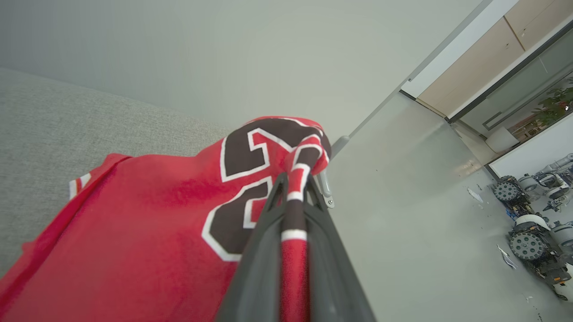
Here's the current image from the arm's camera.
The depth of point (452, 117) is 3501 mm.
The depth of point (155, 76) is 516 mm.
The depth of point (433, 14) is 505 mm.
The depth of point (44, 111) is 199 mm.
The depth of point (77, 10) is 387 mm.
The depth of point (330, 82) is 612 mm.
